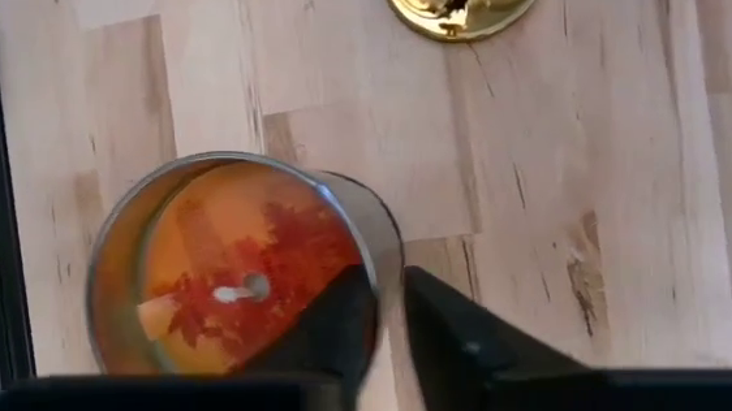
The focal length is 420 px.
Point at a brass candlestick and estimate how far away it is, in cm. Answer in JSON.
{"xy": [455, 7], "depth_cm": 16.6}
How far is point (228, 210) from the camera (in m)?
0.118
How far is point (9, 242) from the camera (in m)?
0.215
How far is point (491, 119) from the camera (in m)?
0.172
